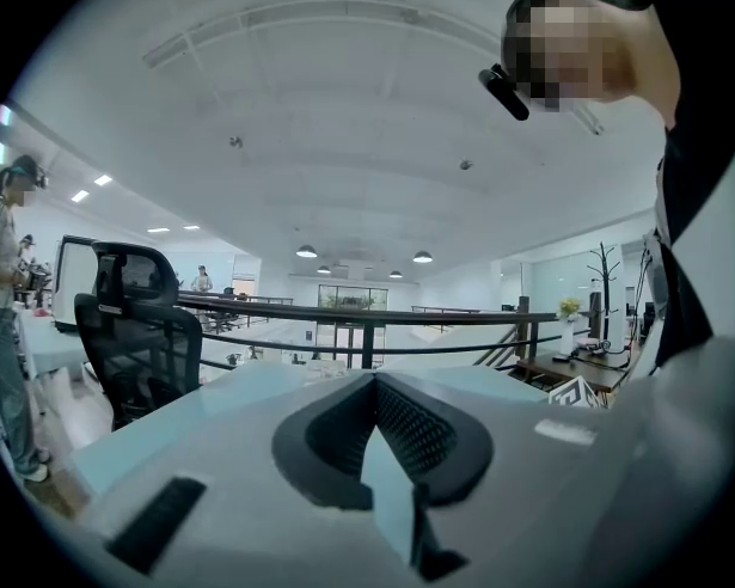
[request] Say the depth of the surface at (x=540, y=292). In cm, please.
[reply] 374.4 cm
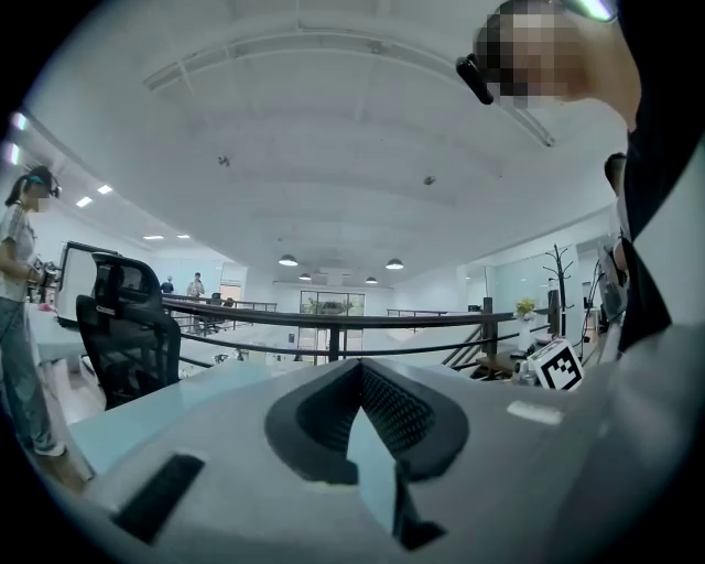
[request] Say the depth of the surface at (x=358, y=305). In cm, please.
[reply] 593.6 cm
